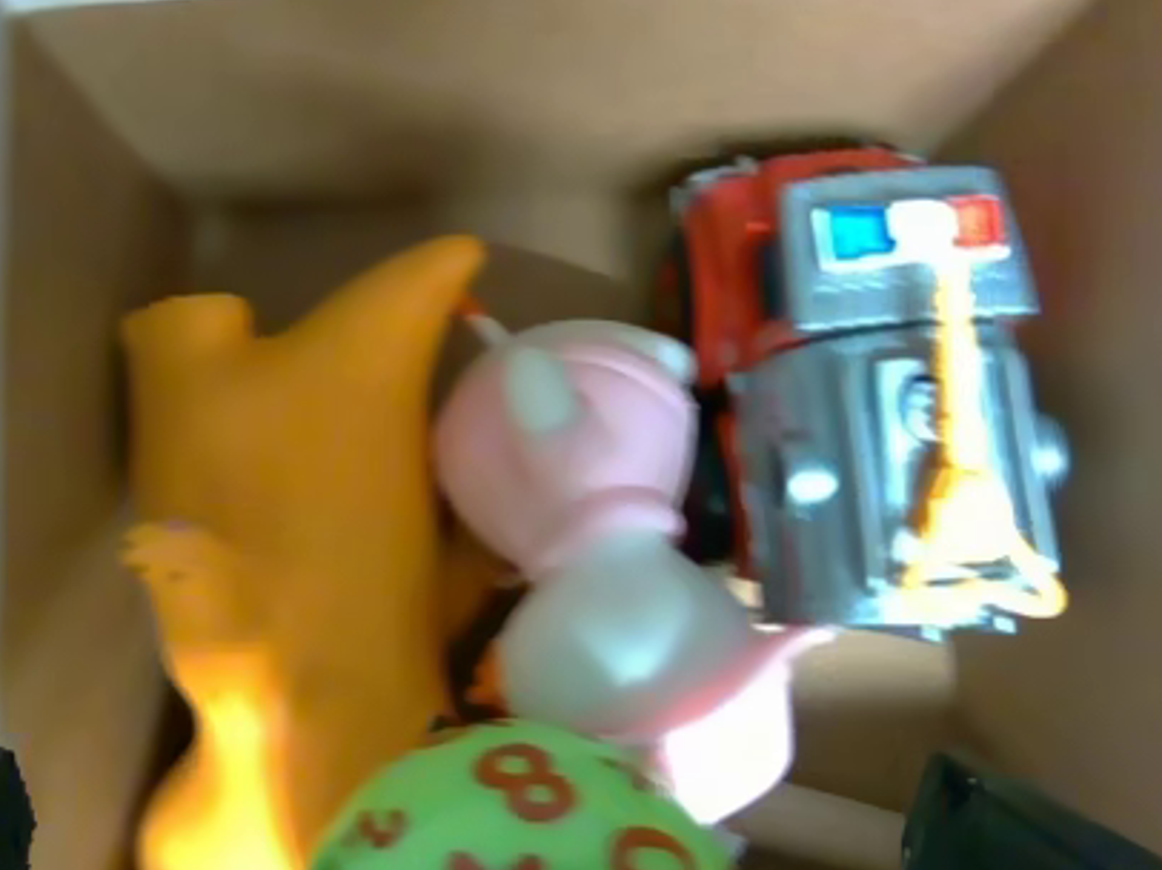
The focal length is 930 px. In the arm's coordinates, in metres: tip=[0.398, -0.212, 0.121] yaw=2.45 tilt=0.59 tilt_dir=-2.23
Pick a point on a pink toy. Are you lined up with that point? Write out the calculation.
Pink toy: pixel (588, 499)
Where the gripper would land: (455, 707)
Gap right in the image ≈ 0.024 m
Gap up in the image ≈ 0.040 m
Image right, in the arm's axes = (cos(yaw), sin(yaw)) = (cos(2.45), sin(2.45)) = (-0.770, 0.638)
Image up, in the arm's axes = (-sin(yaw), cos(yaw)) = (-0.638, -0.770)
Move = gap right · image right + gap up · image up = 0.024 · (-0.770, 0.638) + 0.040 · (-0.638, -0.770) = (-0.044, -0.015) m
Goal = tip + move = (0.398, -0.212) + (-0.044, -0.015) = (0.354, -0.227) m
Length of the move = √((-0.044)² + (-0.015)²) = 0.046 m
Lined up (within 0.02 m)? 0.046 ≥ 0.02, so no
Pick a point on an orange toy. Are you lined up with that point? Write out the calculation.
Orange toy: pixel (290, 528)
Where the gripper would land: (455, 707)
Gap right in the image ≈ -0.030 m
Gap up in the image ≈ 0.033 m
Image right, in the arm's axes = (cos(yaw), sin(yaw)) = (cos(2.45), sin(2.45)) = (-0.770, 0.638)
Image up, in the arm's axes = (-sin(yaw), cos(yaw)) = (-0.638, -0.770)
Move = gap right · image right + gap up · image up = -0.030 · (-0.770, 0.638) + 0.033 · (-0.638, -0.770) = (0.002, -0.045) m
Goal = tip + move = (0.398, -0.212) + (0.002, -0.045) = (0.400, -0.257) m
Length of the move = √(0.002² + (-0.045)²) = 0.045 m
Lined up (within 0.02 m)? 0.045 ≥ 0.02, so no
